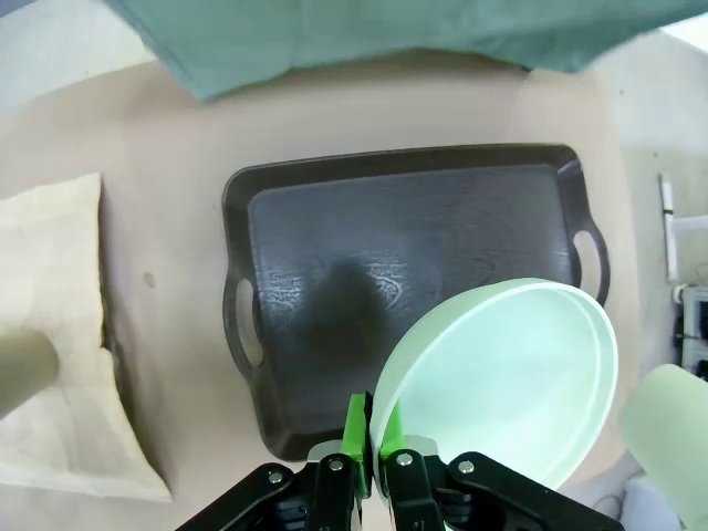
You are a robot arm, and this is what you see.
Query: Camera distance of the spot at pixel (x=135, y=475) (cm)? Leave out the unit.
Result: 35.1
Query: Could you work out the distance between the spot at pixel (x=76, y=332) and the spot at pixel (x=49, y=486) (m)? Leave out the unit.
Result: 0.198
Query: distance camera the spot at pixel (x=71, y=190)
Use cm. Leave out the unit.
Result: 32.4
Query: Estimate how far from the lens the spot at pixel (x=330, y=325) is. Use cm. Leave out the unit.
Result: 35.8
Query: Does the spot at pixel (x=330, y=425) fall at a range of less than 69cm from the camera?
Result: yes
